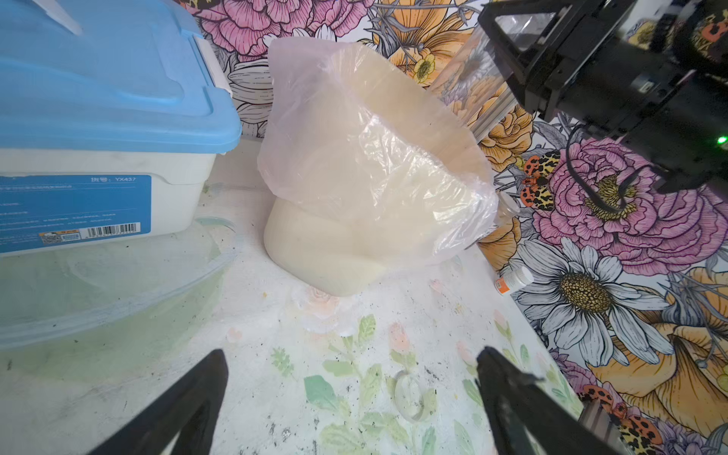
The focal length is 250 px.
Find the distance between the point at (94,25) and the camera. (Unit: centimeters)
23.0
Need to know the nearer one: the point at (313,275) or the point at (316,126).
point at (316,126)
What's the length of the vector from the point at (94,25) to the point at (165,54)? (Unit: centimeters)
5.2
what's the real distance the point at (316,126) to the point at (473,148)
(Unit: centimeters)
22.7
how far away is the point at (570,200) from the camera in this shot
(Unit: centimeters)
67.7
